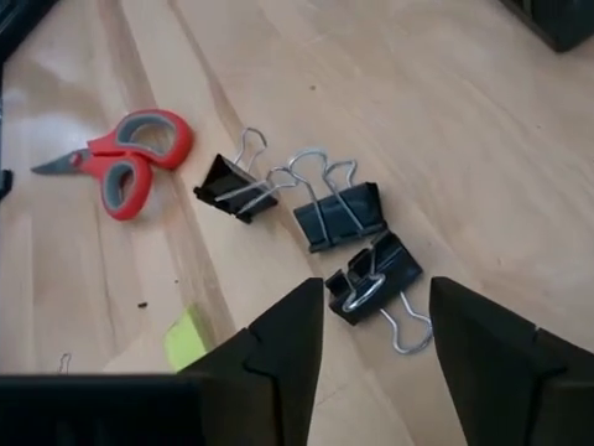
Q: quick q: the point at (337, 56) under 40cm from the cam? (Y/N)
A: Y
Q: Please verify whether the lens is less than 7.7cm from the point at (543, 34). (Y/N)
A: N
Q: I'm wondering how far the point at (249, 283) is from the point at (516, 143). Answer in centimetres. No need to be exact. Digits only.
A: 12
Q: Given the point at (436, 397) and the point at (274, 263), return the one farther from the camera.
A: point at (274, 263)
